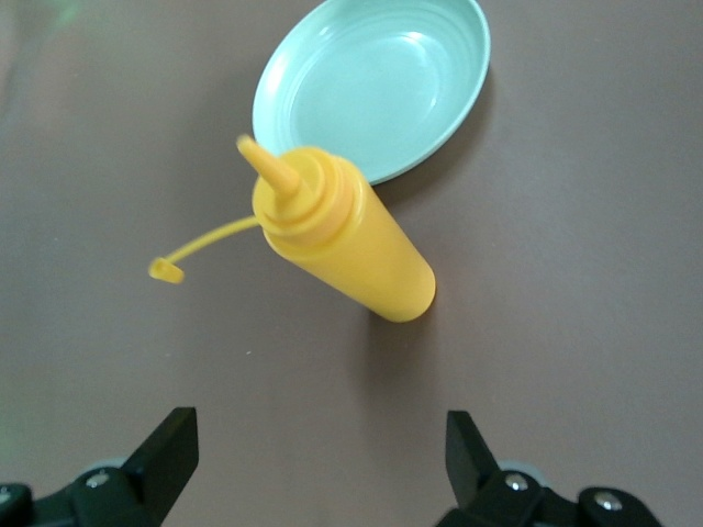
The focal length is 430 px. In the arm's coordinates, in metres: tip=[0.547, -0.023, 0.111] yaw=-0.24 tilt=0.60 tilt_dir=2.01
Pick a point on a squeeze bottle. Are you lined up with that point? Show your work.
Squeeze bottle: pixel (321, 214)
Going straight down, the gripper lands at: (407, 415)
Offset right in the picture ≈ 0.015 m, ignoring height (the point only appears left of the landing spot because of the viewpoint)
Offset up in the picture ≈ 0.069 m
Picture right, in the arm's axes = (cos(yaw), sin(yaw)) = (cos(-0.24), sin(-0.24)) = (0.971, -0.238)
Picture up, in the arm's axes = (-sin(yaw), cos(yaw)) = (0.238, 0.971)
Move = offset right · picture right + offset up · picture up = 0.015 · (0.971, -0.238) + 0.069 · (0.238, 0.971) = (0.031, 0.063) m
New position = tip + move = (0.547, -0.023) + (0.031, 0.063) = (0.578, 0.040) m
Length of the move = √(0.031² + 0.063²) = 0.070 m
Lined up (within 0.02 m)? 0.070 ≥ 0.02, so no
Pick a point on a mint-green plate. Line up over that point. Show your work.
Mint-green plate: pixel (371, 81)
Going straight down, the gripper lands at: (407, 415)
Offset right in the picture ≈ -0.015 m
Offset up in the picture ≈ 0.264 m
Picture right, in the arm's axes = (cos(yaw), sin(yaw)) = (cos(-0.24), sin(-0.24)) = (0.971, -0.238)
Picture up, in the arm's axes = (-sin(yaw), cos(yaw)) = (0.238, 0.971)
Move = offset right · picture right + offset up · picture up = -0.015 · (0.971, -0.238) + 0.264 · (0.238, 0.971) = (0.048, 0.260) m
New position = tip + move = (0.547, -0.023) + (0.048, 0.260) = (0.595, 0.237) m
Length of the move = √(0.048² + 0.260²) = 0.264 m
Lined up already (within 0.02 m)? 0.264 ≥ 0.02, so no
